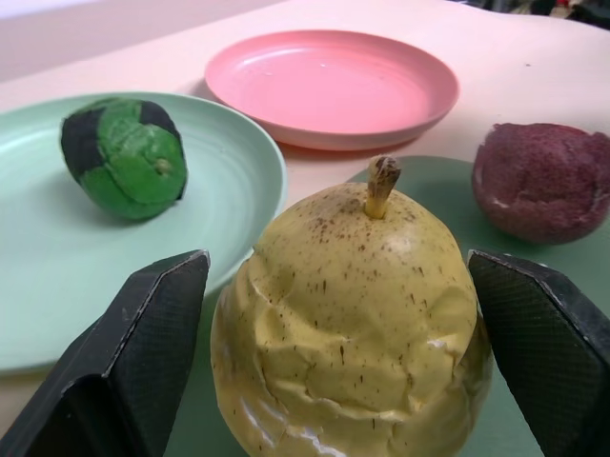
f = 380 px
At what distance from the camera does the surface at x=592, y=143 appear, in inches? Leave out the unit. 6.0
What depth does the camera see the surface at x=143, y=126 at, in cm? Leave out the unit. 16.2
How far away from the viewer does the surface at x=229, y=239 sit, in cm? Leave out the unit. 17.6
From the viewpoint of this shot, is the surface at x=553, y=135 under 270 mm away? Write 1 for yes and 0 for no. 1
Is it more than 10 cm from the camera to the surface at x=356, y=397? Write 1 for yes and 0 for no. 0
